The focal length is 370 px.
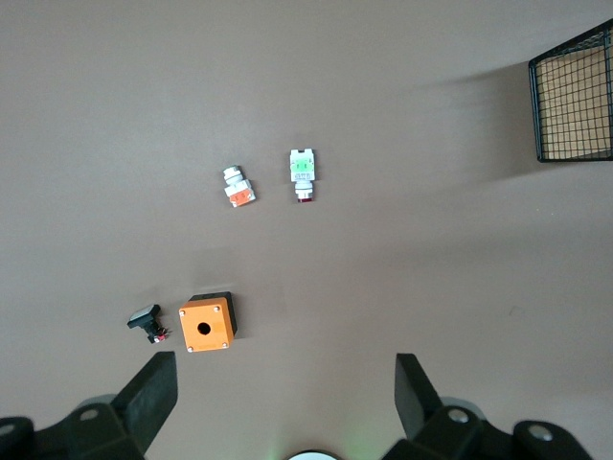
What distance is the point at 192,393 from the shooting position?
69.5cm

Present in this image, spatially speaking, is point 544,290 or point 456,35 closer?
point 456,35

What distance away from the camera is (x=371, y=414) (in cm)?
68.9

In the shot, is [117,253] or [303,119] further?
[117,253]

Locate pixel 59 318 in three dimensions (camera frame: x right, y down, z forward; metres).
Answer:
(-0.458, 0.155, 0.675)

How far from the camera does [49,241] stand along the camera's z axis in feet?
2.12

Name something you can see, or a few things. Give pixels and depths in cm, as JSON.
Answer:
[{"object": "orange box", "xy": [207, 324], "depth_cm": 61.5}]

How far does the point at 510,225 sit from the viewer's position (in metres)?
0.61

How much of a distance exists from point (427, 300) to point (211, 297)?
0.38m

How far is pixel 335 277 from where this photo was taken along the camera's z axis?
2.104 ft

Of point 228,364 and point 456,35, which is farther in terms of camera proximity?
point 228,364

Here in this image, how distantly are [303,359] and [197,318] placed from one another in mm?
205

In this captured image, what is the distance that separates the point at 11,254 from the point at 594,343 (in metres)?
1.04

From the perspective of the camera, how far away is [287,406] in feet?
2.27

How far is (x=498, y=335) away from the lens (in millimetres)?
650

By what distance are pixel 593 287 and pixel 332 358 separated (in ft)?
1.52

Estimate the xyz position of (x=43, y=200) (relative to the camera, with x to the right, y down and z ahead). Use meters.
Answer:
(-0.459, -0.058, 0.635)

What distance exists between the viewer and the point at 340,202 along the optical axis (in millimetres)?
617
